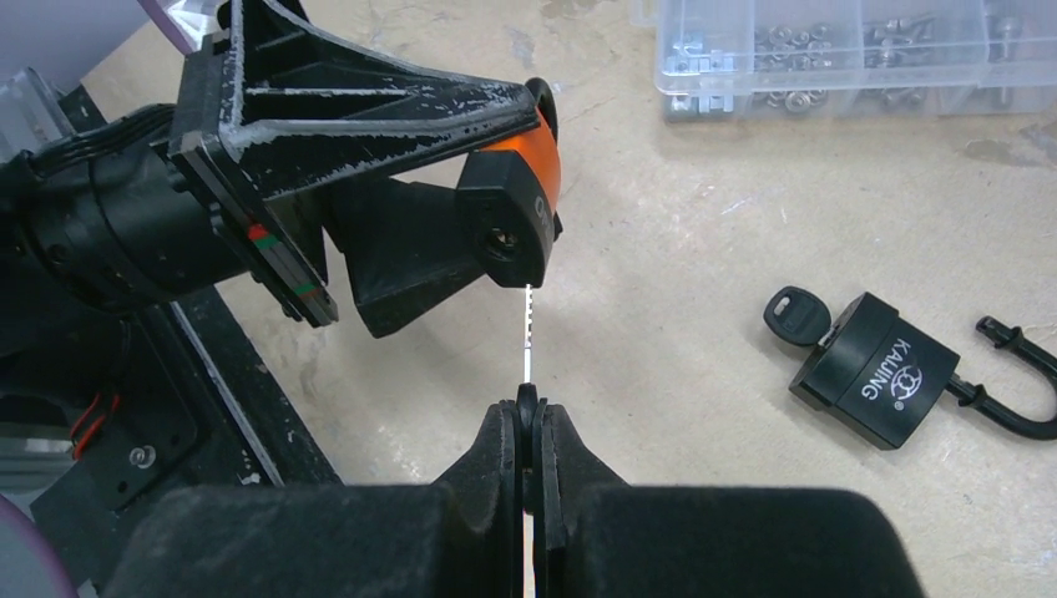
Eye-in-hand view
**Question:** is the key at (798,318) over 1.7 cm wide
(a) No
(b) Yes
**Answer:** b

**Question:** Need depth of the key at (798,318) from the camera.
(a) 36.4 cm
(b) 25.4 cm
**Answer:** b

